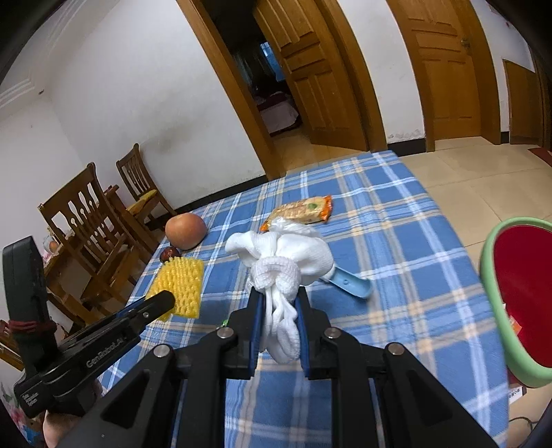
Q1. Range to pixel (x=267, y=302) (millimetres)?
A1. 104 millimetres

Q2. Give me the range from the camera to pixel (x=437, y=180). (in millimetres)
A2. 1015 millimetres

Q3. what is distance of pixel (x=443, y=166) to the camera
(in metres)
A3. 1.078 metres

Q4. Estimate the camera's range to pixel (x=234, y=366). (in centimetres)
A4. 6.4 centimetres

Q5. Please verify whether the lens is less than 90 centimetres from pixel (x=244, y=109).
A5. nope

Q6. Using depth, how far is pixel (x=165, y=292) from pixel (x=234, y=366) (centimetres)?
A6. 13.7 centimetres

